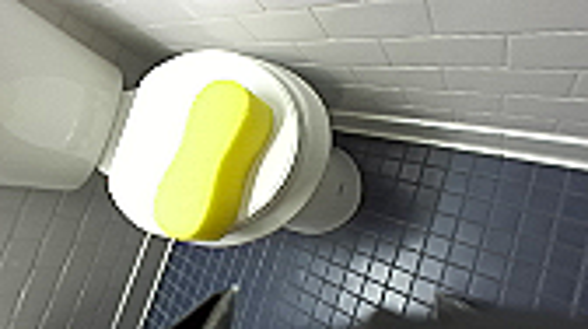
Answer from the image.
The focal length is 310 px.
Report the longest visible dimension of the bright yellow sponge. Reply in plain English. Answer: Taking its longest dimension, the bright yellow sponge measures about 217 mm.
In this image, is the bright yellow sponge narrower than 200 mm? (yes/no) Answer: Yes.
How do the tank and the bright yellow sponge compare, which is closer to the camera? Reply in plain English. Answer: Of the bright yellow sponge and the tank, the one nearer the lens is the bright yellow sponge.
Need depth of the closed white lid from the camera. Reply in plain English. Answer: The closed white lid sits 641 mm from the camera.
